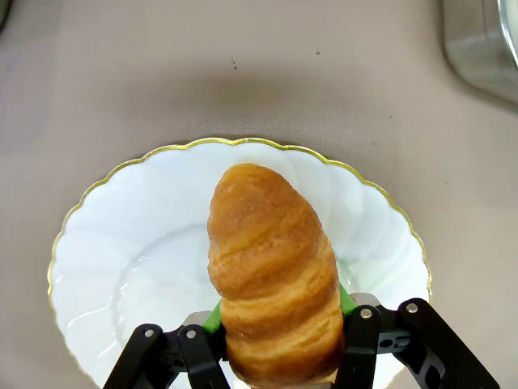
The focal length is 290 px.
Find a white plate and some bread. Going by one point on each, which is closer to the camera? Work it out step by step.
White plate: at (128, 267), depth ≈ 13.0 cm
Bread: at (273, 275), depth ≈ 9.1 cm
Compare the depths: 9.1 < 13.0
Closer to the camera: bread
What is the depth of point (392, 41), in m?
0.11
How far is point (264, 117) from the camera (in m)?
0.12
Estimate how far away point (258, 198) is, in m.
0.10
